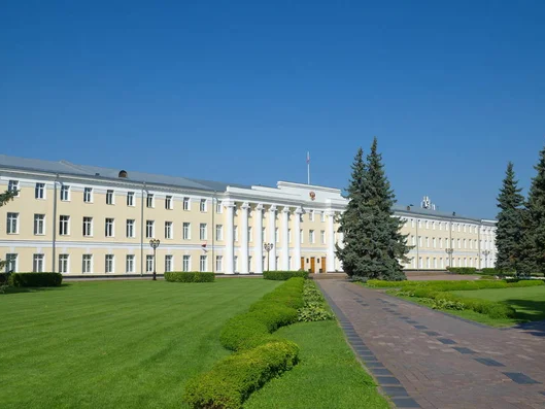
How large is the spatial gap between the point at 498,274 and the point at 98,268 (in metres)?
43.9

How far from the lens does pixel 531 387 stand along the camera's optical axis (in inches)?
331

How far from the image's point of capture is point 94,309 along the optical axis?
19.2m

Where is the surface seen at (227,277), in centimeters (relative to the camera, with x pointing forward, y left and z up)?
(5602, 465, -750)

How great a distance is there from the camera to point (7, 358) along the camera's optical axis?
9.97m

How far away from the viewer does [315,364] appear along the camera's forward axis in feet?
32.6

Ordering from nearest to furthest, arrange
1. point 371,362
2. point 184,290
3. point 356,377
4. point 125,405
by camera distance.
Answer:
point 125,405, point 356,377, point 371,362, point 184,290

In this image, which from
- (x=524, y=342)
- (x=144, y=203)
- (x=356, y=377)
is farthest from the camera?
(x=144, y=203)

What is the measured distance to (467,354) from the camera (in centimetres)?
1139

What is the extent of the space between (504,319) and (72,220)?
4054 centimetres

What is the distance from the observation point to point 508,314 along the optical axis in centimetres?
1835

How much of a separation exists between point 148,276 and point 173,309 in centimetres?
3494

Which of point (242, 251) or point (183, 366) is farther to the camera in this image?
point (242, 251)

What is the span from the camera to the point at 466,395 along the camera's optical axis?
7892 mm

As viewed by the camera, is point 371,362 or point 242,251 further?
point 242,251

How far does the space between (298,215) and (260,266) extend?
29.7 ft

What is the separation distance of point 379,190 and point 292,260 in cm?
2336

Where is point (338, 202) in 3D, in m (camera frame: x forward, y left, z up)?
(76.41, -9.19, 0.28)

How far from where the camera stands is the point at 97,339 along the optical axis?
12132 millimetres

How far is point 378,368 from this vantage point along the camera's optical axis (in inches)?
387

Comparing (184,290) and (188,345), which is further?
(184,290)

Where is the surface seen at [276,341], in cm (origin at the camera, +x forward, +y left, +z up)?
(988, -7, -247)

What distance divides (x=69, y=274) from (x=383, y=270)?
27.7 meters
